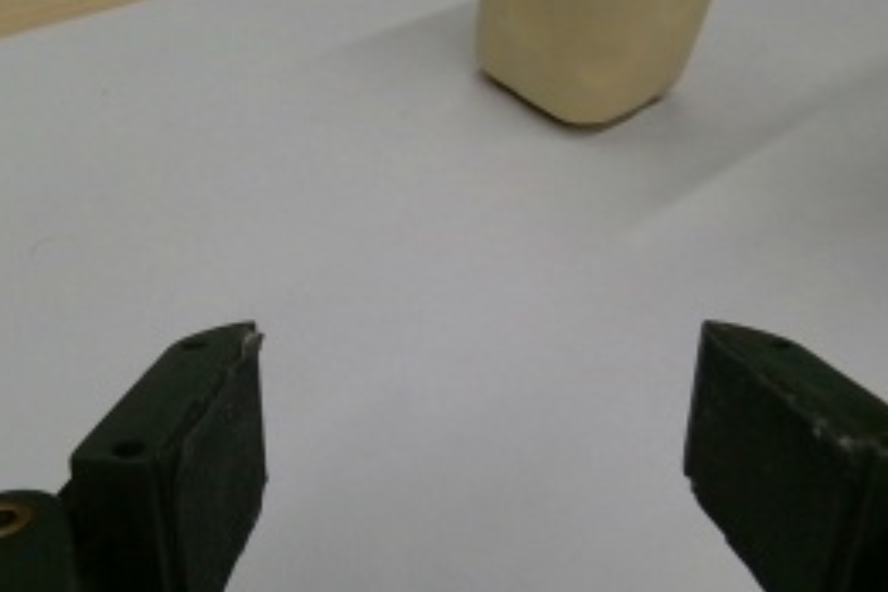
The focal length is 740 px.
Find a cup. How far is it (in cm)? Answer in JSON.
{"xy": [593, 35], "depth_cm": 30.3}
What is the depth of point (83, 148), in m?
0.306
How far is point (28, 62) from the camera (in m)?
0.343
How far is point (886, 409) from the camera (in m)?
0.081
